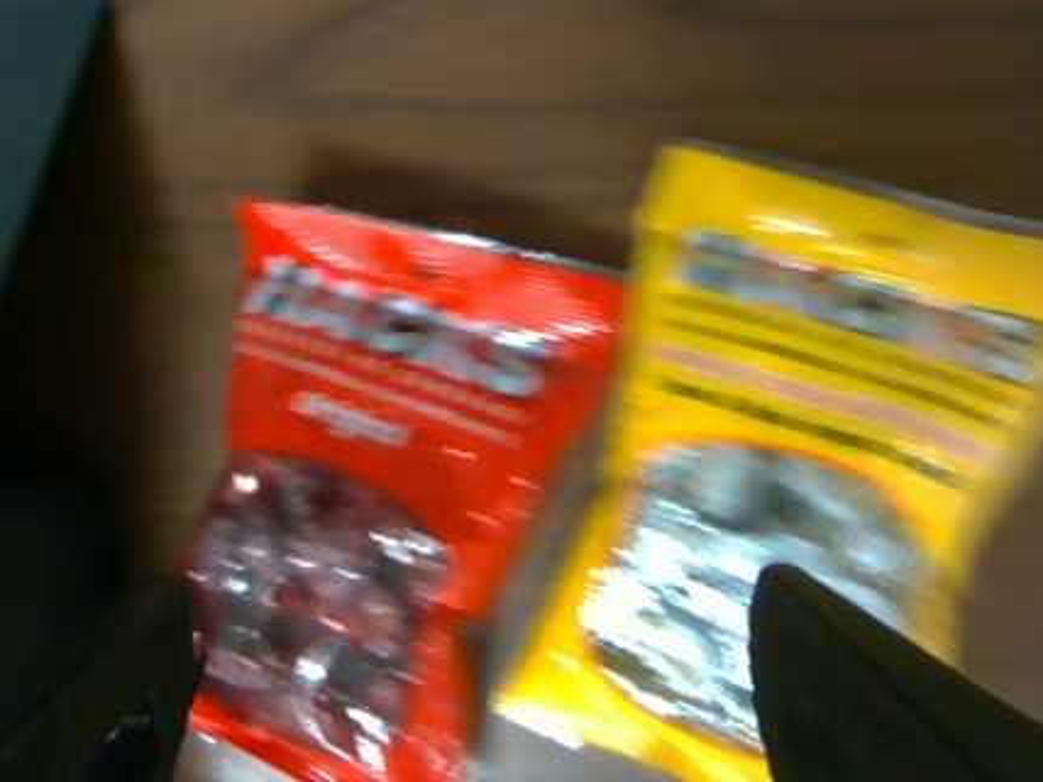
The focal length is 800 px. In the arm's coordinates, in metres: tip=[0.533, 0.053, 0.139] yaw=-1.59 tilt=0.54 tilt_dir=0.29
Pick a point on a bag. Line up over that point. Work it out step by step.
Bag: pixel (421, 338)
Spot straight below the gripper: (542, 503)
Offset right in the image ≈ -0.034 m
Offset up in the image ≈ 0.045 m
Image right, in the arm's axes = (cos(yaw), sin(yaw)) = (cos(-1.59), sin(-1.59)) = (-0.019, -1.000)
Image up, in the arm's axes = (-sin(yaw), cos(yaw)) = (1.000, -0.019)
Move = offset right × image right + offset up × image up = -0.034 × (-0.019, -1.000) + 0.045 × (1.000, -0.019) = (0.046, 0.033) m
New position = tip + move = (0.533, 0.053) + (0.046, 0.033) = (0.579, 0.086) m
Distance to move = √(0.046² + 0.033²) = 0.057 m
Lined up before moving (within 0.02 m)? 0.057 ≥ 0.02, so no
